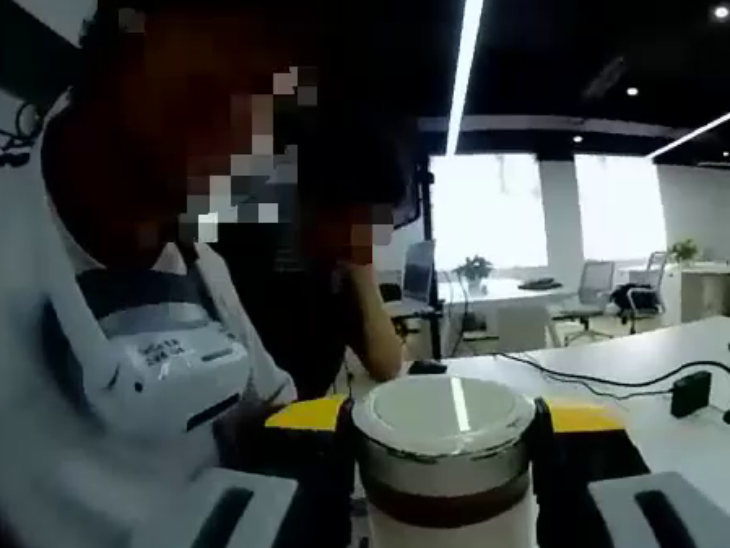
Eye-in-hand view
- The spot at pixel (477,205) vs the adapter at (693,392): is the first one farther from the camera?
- Yes.
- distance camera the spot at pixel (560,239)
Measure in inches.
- 172.8 inches.
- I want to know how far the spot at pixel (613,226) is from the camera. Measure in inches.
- 164.9 inches.
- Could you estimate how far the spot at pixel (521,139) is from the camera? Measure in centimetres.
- 443.9 centimetres.
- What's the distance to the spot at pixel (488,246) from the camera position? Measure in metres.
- 4.554 metres.
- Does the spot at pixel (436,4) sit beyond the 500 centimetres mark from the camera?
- No.
